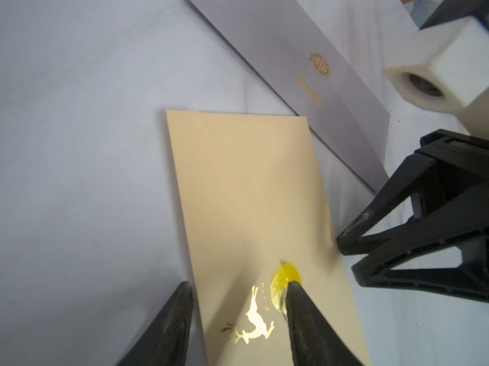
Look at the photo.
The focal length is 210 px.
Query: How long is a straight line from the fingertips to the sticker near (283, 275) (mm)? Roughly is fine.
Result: 39
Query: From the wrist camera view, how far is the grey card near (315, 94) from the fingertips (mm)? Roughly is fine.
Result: 162
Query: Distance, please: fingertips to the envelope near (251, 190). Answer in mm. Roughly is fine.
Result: 54
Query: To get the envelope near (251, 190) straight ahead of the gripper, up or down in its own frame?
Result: up
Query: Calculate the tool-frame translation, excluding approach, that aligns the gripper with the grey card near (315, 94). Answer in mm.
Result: 66 to the right, 68 up
